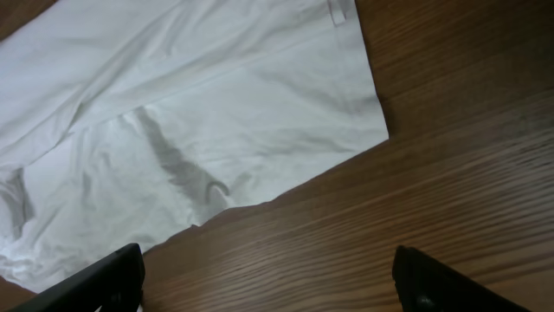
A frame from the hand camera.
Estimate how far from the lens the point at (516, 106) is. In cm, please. Roughly 23.9 cm from the viewpoint.
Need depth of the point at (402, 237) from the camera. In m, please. It's about 0.301 m away.
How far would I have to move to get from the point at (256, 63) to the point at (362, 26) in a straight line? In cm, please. They're about 10.1 cm apart.
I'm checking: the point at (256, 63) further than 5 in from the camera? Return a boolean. true
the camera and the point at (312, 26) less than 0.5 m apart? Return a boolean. true
